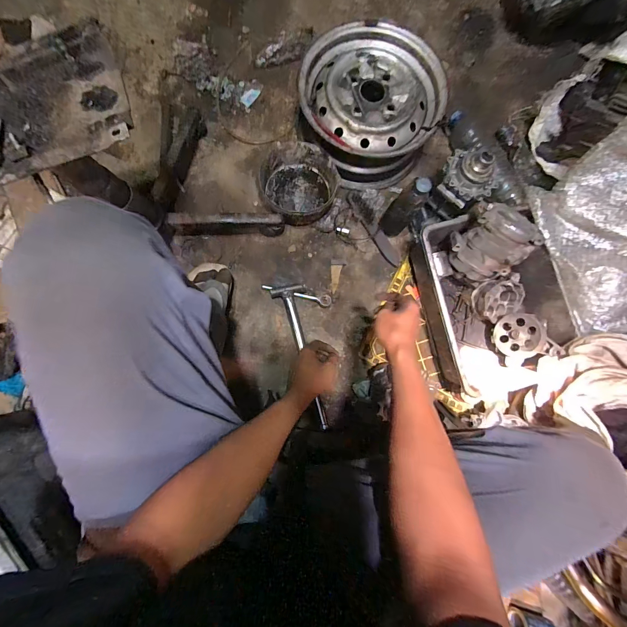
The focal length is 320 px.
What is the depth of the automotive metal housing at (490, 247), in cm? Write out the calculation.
Endpoints: (456, 273), (524, 215)
True span: about 19.6 cm
Apparent span = sqrt((524 - 456)^2 + (273 - 215)^2) = 89 px
Distance from the camera = focal length * true span / apparent span = 320 * 19.6 / 89 = 70.5 cm
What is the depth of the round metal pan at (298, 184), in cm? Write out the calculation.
Endpoints: (298, 141), (298, 226)
True span: about 22.3 cm
Apparent span = 226 - 141 = 85 px
Distance from the camera = focal length * true span / apparent span = 320 * 22.3 / 85 = 84.0 cm
